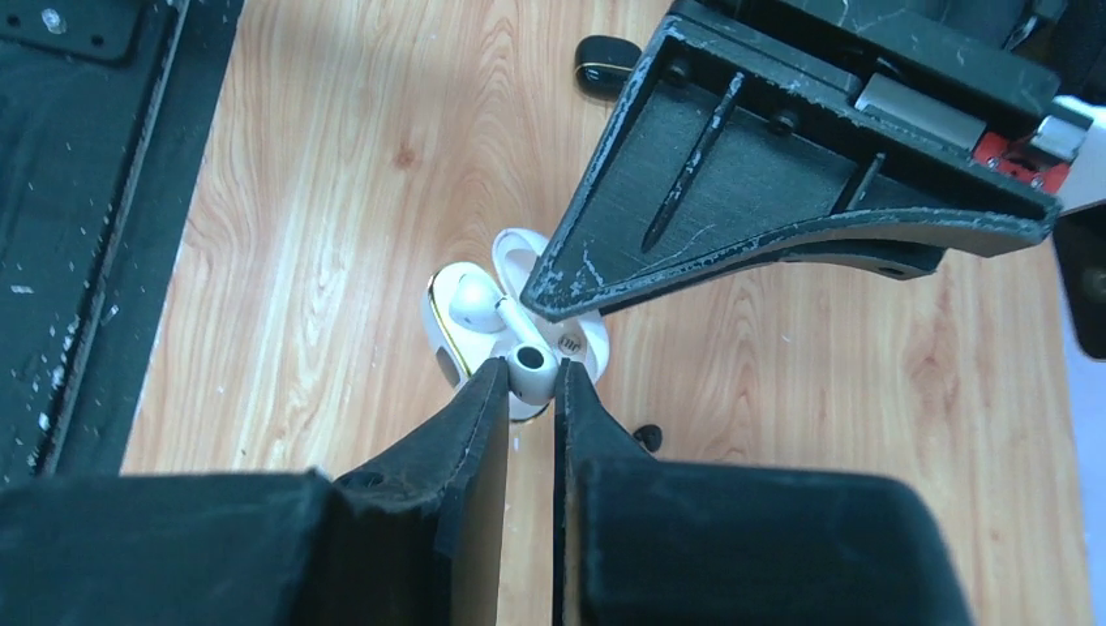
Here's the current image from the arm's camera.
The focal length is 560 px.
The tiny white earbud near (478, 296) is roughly 1.3 centimetres across.
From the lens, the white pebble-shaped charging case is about 16.0 centimetres away.
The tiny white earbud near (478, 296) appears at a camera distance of 16.2 centimetres.
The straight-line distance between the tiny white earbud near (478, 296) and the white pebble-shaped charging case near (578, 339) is 3.1 centimetres.
